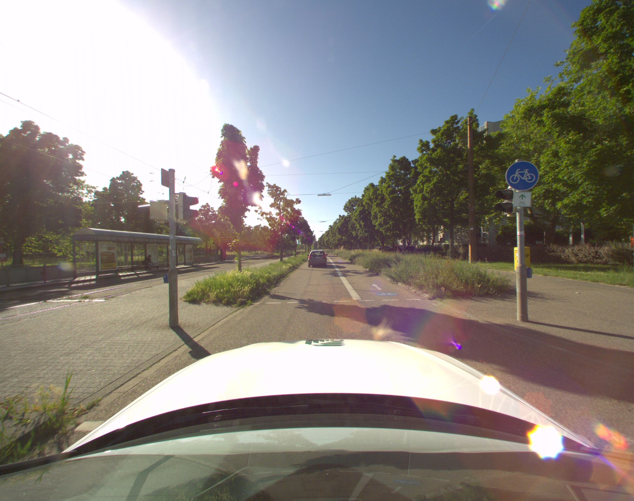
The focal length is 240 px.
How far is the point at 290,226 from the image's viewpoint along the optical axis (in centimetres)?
3256

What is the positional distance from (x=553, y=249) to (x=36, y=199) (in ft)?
145

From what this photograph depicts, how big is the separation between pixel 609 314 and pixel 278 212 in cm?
1876

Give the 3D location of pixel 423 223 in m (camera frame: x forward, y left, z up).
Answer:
(20.27, -8.69, 2.18)

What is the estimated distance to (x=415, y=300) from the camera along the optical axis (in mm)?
6871

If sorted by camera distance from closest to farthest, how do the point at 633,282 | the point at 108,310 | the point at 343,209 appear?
1. the point at 108,310
2. the point at 633,282
3. the point at 343,209

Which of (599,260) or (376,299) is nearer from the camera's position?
(376,299)

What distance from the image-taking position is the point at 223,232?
5843cm

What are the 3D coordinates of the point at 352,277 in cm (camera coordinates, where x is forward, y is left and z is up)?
(1270, -165, -149)

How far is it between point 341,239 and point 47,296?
71.9m

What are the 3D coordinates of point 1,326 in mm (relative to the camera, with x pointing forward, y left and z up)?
(5149, 6949, -1654)

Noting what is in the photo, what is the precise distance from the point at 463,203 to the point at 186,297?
19998 mm

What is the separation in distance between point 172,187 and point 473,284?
27.5ft

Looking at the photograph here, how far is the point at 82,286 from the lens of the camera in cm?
1124

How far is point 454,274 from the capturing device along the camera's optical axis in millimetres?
7655

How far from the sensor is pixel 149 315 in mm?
5747

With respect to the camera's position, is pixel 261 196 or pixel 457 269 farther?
pixel 261 196

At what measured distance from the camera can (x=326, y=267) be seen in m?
20.2

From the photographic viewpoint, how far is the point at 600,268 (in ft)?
43.0

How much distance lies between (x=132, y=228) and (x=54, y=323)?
36.0 meters

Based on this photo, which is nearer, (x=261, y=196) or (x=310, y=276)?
(x=261, y=196)

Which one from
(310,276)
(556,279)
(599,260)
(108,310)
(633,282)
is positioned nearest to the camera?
(108,310)

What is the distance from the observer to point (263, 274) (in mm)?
11402
